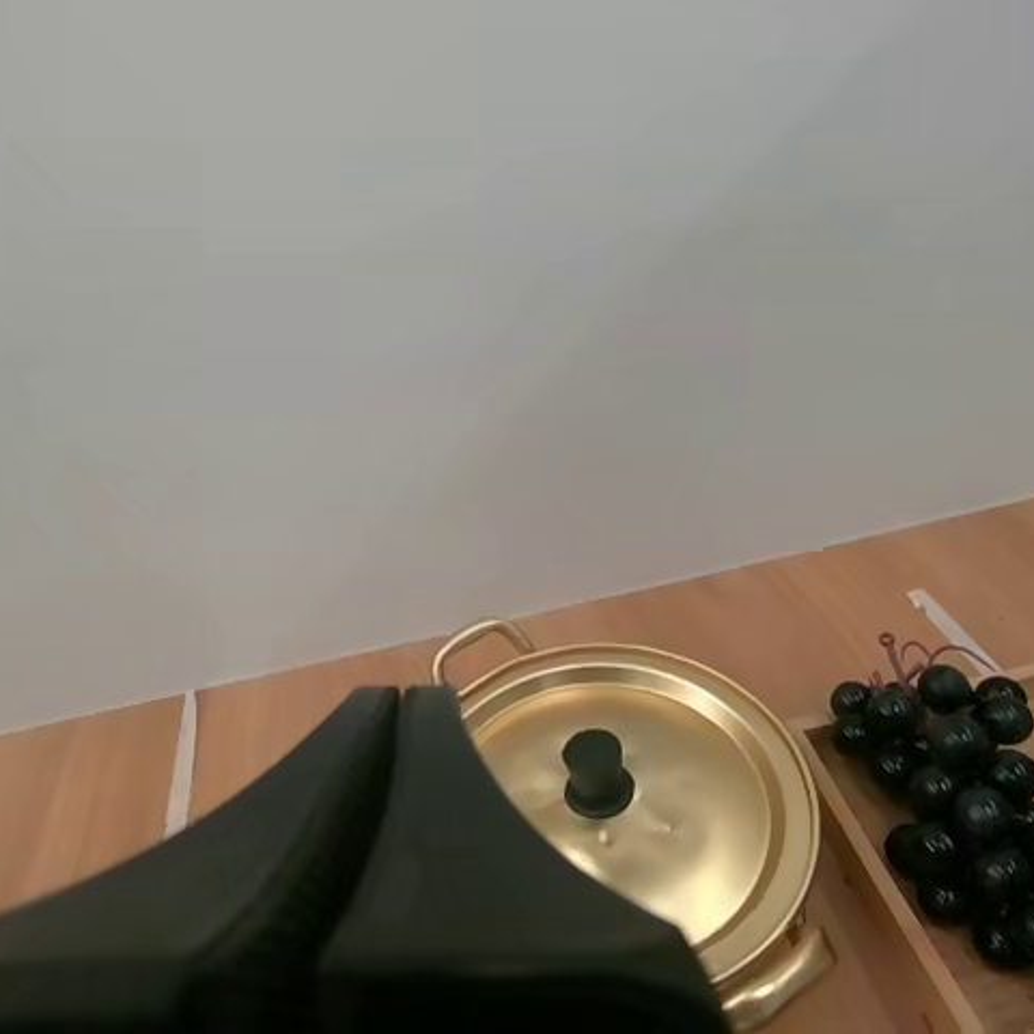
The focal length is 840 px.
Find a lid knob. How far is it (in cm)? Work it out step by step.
Position in the image: (599, 787)
Edge pixels: (596, 728), (601, 817)
Apparent span = √((601 - 596)² + (817 - 728)²) = 89 px
Actual span ≈ 3.4 cm
Distance from the camera = focal length × actual span / apparent span = 840 × 3.4 / 89 = 32.1 cm
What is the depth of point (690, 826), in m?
0.324
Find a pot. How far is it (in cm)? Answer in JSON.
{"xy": [643, 763], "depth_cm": 34.9}
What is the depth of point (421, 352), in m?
0.446
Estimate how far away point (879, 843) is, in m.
0.374
